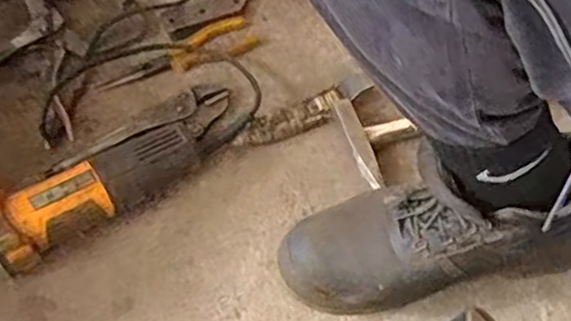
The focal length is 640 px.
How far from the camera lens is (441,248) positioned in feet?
1.809

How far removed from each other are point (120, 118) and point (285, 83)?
195mm

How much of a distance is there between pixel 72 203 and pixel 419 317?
34.5 centimetres

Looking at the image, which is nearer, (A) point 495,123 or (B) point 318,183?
(A) point 495,123

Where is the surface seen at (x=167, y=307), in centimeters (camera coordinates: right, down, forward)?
(-11.0, 13.8, 62.6)

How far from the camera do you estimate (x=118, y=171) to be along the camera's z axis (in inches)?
25.84

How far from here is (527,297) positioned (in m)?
0.617

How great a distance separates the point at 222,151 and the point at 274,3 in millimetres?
249

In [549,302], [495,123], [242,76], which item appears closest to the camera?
[495,123]

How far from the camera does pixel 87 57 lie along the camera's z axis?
80.7 cm

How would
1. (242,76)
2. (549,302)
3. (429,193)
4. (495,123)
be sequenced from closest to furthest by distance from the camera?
(495,123)
(429,193)
(549,302)
(242,76)

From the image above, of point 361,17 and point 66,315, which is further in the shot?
point 66,315

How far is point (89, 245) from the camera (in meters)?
0.667

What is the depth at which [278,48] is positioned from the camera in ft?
2.686

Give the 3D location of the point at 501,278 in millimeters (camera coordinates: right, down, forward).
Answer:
(215, 118, 626)

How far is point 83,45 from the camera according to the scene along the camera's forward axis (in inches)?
32.21

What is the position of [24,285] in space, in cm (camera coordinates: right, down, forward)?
(-24.6, 11.8, 64.5)

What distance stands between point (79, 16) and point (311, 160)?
37.2 centimetres

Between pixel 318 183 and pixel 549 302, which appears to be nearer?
pixel 549 302

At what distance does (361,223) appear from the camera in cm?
59.2

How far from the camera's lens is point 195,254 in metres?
0.654

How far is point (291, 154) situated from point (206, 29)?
0.211 metres

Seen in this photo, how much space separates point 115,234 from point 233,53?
0.268 metres
